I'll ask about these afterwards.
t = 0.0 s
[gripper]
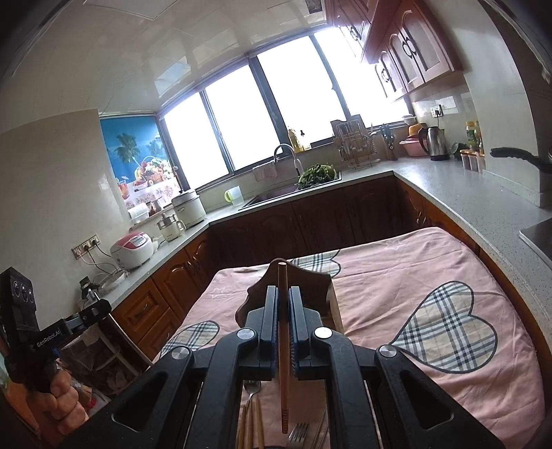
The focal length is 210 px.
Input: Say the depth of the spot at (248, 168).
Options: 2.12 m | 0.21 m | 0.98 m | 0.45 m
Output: 2.12 m
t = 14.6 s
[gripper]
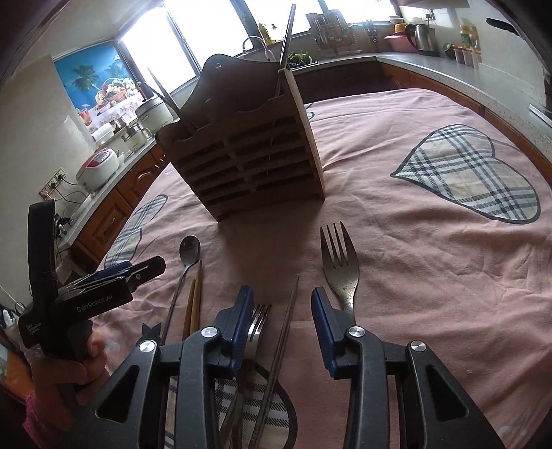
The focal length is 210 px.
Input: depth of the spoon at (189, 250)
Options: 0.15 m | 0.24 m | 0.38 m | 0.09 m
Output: 0.24 m
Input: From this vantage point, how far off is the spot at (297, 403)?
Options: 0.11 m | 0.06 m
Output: 0.11 m
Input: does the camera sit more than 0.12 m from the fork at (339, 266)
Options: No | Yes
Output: Yes
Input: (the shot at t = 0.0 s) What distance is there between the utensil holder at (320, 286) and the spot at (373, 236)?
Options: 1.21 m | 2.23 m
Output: 1.21 m
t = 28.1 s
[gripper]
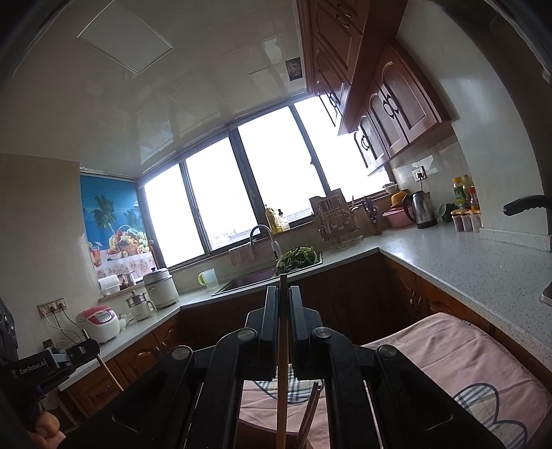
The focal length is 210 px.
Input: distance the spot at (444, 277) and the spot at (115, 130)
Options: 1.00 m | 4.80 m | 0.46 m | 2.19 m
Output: 2.19 m
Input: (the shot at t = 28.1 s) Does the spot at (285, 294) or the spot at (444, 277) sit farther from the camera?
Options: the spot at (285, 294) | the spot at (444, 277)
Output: the spot at (444, 277)
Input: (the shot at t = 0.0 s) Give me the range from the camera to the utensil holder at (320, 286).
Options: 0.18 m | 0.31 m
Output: 0.31 m
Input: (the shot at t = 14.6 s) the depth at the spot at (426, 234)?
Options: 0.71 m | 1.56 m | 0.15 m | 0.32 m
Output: 0.15 m
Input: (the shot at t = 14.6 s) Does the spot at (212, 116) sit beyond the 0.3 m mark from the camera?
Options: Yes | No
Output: No
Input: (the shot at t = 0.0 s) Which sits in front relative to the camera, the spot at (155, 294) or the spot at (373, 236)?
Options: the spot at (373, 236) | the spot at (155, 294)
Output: the spot at (155, 294)
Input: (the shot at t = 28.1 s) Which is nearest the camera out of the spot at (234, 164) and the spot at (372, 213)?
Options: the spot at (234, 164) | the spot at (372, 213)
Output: the spot at (372, 213)
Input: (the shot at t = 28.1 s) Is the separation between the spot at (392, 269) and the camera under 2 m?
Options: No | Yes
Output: Yes
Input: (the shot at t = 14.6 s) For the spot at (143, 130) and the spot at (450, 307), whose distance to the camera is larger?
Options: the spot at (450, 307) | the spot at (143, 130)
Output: the spot at (143, 130)
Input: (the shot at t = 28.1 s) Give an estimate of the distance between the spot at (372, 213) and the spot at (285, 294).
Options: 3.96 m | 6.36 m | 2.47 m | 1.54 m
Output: 1.54 m
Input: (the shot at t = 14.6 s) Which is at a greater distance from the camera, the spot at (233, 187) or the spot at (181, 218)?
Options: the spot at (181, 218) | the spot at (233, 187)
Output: the spot at (181, 218)
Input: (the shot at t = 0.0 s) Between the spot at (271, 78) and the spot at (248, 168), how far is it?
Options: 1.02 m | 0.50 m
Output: 1.02 m
